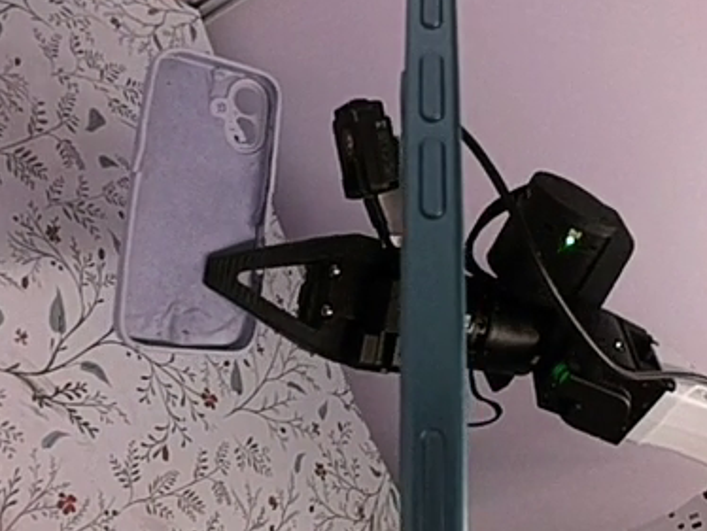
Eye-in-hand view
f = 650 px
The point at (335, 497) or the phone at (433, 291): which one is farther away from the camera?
the point at (335, 497)
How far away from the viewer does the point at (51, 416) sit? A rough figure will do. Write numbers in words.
thirty-six centimetres
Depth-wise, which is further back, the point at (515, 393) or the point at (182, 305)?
the point at (515, 393)
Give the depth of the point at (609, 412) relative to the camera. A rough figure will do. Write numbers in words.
thirty-six centimetres
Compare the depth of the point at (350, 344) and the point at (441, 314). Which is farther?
the point at (350, 344)
